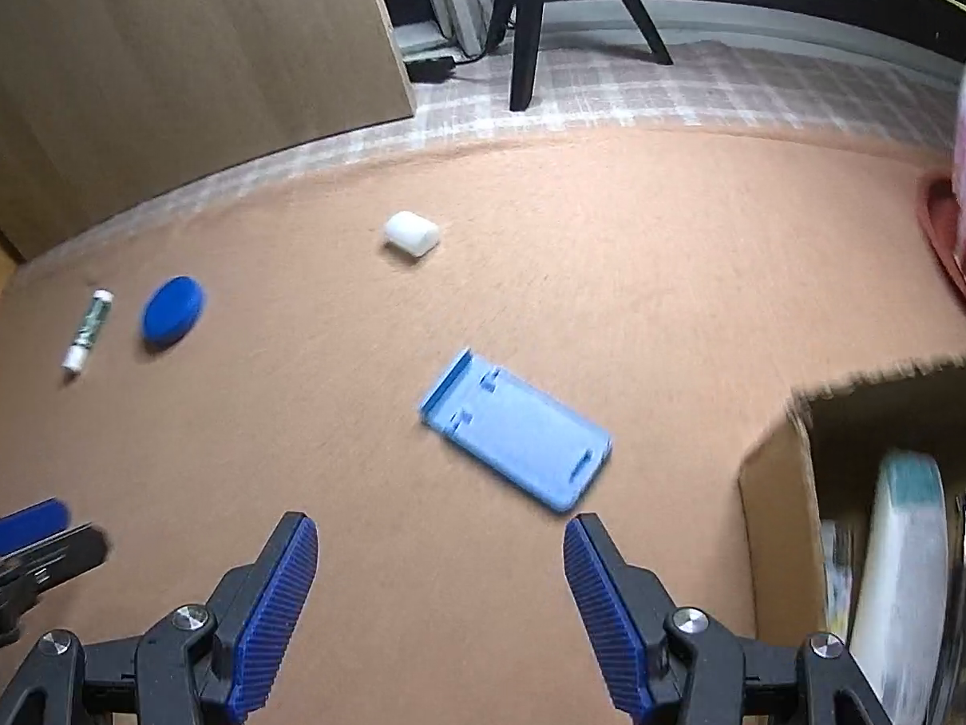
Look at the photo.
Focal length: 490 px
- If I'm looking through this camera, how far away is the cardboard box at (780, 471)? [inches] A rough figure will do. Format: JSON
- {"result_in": 5}
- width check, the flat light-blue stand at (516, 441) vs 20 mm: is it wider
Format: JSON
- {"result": true}
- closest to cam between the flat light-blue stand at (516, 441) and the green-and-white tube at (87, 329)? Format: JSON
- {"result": "flat light-blue stand"}
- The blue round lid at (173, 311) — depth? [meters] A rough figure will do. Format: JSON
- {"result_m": 0.28}
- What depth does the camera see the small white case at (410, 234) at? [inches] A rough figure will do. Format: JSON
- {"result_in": 10}
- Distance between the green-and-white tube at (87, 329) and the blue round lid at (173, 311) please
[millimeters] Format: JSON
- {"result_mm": 109}
